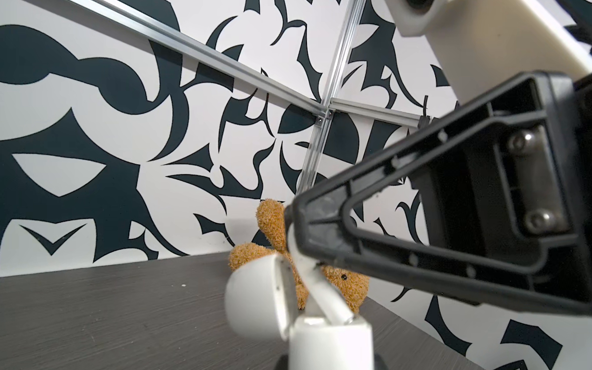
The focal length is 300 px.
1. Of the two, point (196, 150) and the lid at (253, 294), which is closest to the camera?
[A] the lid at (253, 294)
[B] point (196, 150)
A
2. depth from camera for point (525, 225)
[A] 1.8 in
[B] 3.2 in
B
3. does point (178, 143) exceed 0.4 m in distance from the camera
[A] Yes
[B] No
A
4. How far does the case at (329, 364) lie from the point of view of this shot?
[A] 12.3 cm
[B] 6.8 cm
B
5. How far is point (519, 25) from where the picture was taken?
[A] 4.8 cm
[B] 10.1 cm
B
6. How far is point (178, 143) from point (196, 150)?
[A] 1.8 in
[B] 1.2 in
A
